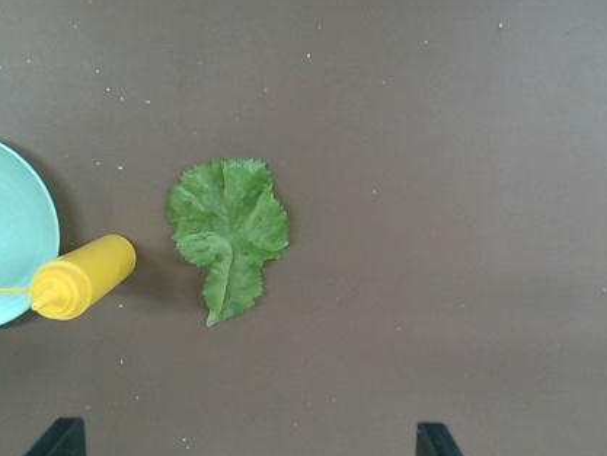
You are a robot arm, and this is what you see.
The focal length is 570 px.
Query: To find the yellow squeeze bottle seen at [72, 281] in the image after spotting the green lettuce leaf, should I look left or right?
Result: Left
Query: From the camera's view, can you rule out the yellow squeeze bottle seen at [72, 281] being to the right of the green lettuce leaf?
Result: Yes
